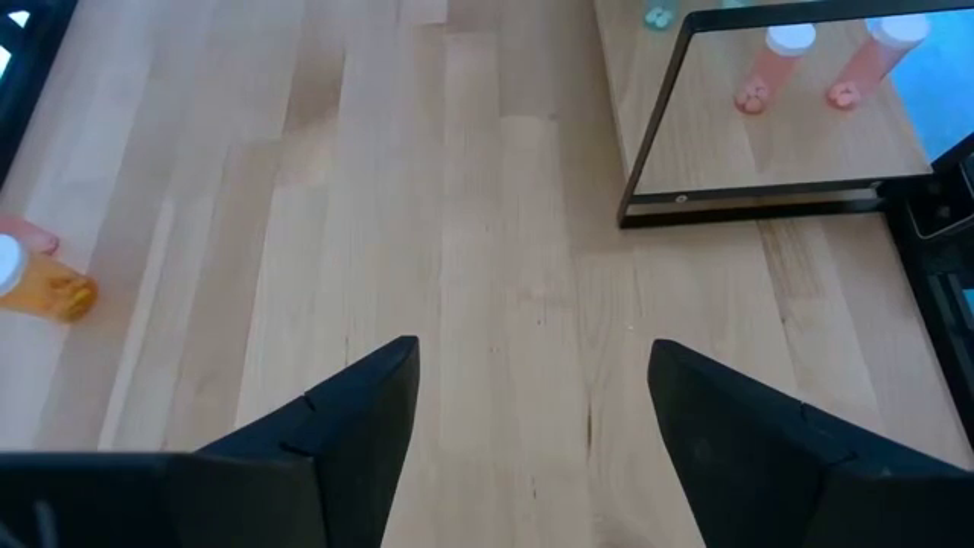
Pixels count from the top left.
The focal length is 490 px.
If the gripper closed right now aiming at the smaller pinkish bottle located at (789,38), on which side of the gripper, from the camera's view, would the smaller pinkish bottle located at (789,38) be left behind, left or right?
Right.
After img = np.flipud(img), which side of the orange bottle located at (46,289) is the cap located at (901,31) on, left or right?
Right.
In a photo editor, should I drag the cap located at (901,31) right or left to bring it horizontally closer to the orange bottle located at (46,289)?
Left.
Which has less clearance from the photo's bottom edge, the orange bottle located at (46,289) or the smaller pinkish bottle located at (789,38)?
The orange bottle.
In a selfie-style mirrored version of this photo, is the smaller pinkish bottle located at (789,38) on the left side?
Yes.
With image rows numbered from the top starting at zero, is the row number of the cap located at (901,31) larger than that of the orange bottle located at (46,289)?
No.
